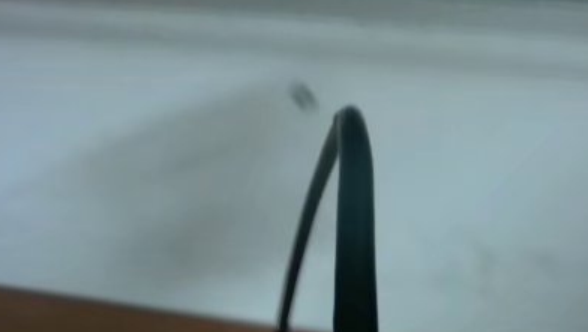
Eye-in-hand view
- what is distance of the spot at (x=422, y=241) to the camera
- 16.3 in
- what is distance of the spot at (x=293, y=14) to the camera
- 12.8 in
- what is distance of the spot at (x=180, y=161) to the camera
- 16.6 in
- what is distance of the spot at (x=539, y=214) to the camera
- 14.1 in
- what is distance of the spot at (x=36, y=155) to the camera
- 18.2 in
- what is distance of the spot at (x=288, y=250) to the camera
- 18.5 in
